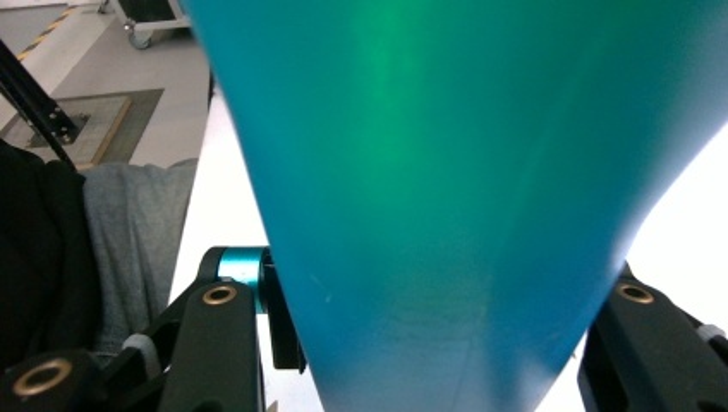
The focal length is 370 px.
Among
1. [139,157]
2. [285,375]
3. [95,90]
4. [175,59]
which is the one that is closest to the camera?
[285,375]

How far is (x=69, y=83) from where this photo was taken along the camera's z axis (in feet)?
6.056

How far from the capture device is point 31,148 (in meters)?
1.450

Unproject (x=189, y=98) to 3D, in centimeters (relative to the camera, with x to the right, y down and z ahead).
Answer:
(-78.6, -48.3, 168.2)

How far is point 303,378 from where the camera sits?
0.203 meters

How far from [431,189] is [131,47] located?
2.561m

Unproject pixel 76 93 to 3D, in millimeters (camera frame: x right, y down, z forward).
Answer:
(-1378, -537, 1777)

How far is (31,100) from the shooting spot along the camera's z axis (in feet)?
4.544

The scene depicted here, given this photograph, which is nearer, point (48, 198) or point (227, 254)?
point (227, 254)

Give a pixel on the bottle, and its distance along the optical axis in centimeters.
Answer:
(447, 172), 4.1 centimeters

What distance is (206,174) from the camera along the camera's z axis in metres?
0.312

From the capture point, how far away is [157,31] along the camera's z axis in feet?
7.094

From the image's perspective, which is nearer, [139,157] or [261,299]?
[261,299]

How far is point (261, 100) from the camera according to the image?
41 millimetres

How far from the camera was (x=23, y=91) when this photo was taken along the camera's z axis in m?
1.352

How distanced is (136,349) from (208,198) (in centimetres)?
24.5

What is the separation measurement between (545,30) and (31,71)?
2696mm

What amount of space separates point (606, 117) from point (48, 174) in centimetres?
46.1
